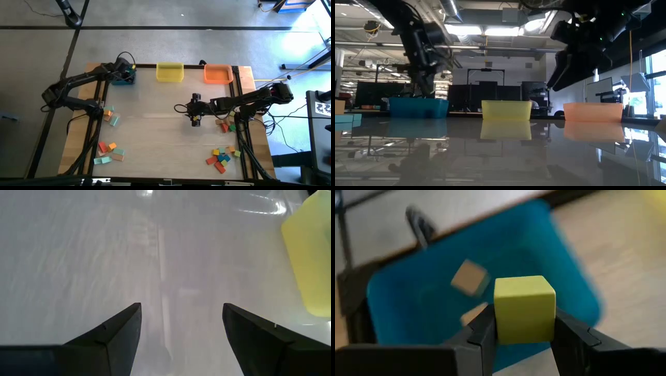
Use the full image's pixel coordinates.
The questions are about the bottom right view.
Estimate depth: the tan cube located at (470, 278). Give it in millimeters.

Roughly 181 millimeters from the viewpoint.

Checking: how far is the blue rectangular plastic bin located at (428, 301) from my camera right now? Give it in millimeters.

About 214 millimeters from the camera.

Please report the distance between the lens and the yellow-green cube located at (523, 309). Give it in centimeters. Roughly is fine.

The yellow-green cube located at (523, 309) sits about 8 centimeters away.

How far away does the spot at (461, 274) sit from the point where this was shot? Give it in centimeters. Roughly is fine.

About 18 centimeters from the camera.

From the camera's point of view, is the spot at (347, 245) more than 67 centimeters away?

yes

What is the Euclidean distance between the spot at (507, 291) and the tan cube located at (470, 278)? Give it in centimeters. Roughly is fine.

Around 11 centimeters, point to point.

